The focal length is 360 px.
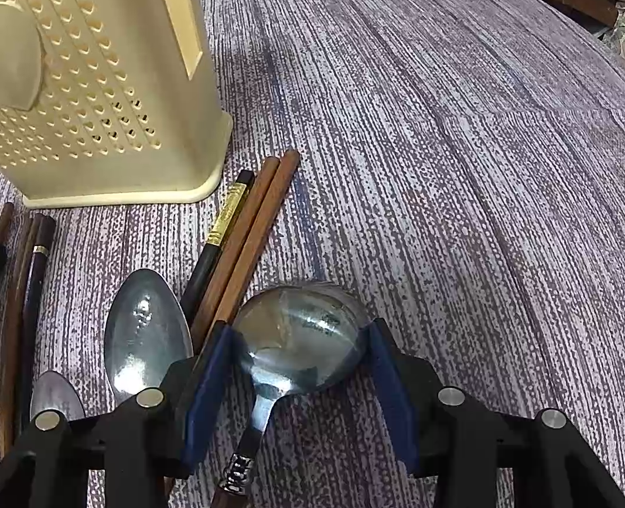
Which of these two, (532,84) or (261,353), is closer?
(261,353)

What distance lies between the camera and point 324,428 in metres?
0.113

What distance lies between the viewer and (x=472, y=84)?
0.193 m

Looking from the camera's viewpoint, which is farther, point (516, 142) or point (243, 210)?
point (516, 142)

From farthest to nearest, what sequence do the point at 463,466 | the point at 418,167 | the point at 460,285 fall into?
the point at 418,167 > the point at 460,285 > the point at 463,466

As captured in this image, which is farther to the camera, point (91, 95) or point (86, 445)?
point (91, 95)

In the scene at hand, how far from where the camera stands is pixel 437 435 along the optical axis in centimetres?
7.0

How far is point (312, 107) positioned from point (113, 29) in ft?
0.404

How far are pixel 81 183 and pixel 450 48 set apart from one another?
9.87 inches

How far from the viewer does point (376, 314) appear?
131 mm

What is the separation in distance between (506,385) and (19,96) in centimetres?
21.5

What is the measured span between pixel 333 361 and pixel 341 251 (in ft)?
0.160

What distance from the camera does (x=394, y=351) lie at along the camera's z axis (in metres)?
0.099

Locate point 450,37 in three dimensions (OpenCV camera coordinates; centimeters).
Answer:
(10.7, -16.2, 22.3)

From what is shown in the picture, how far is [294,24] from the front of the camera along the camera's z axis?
0.235m

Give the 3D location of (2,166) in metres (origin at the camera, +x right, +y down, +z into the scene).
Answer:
(-0.163, -0.044, 0.133)

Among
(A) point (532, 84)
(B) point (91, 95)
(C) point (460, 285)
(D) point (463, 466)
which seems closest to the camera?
(D) point (463, 466)

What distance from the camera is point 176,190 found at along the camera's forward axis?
15.5cm

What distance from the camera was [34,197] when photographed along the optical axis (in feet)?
0.521

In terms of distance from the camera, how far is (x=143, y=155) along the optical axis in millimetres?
134

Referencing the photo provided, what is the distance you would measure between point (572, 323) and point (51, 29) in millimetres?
222

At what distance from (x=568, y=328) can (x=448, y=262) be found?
0.206ft

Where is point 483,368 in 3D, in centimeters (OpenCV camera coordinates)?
(6.4, 4.3, 11.9)
